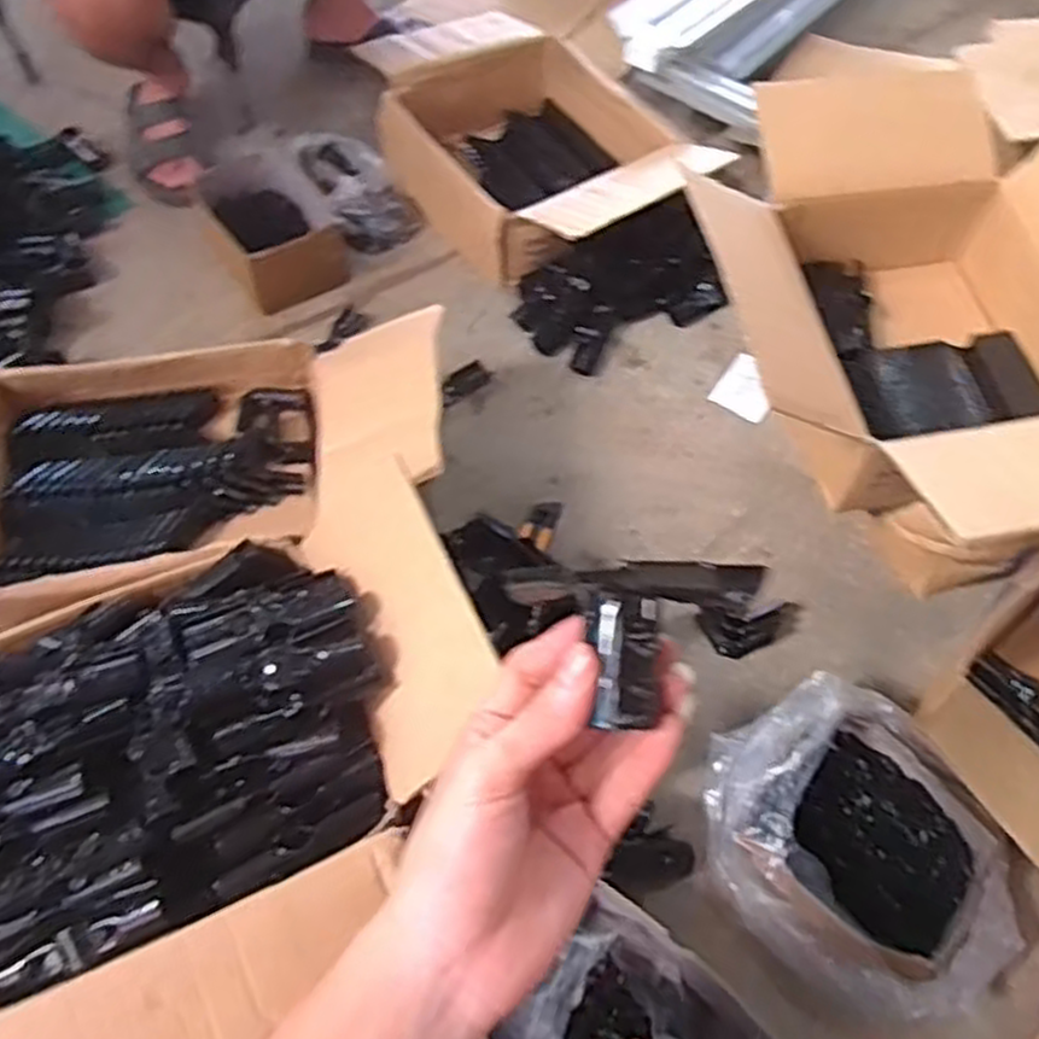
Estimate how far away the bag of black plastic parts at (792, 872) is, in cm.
80.7
